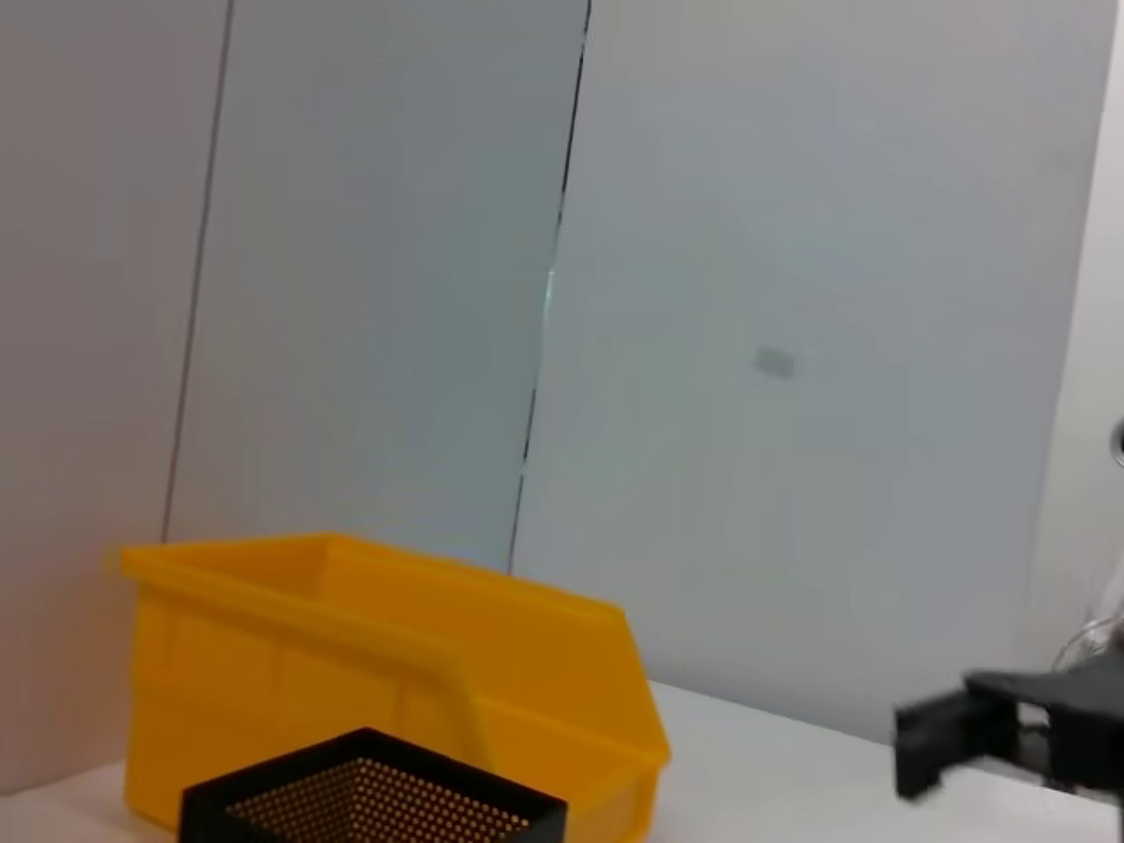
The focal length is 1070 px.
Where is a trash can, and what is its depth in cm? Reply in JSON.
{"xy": [389, 687], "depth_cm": 40.8}
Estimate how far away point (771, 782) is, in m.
0.658
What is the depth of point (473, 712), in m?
0.385
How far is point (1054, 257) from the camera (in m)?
0.782
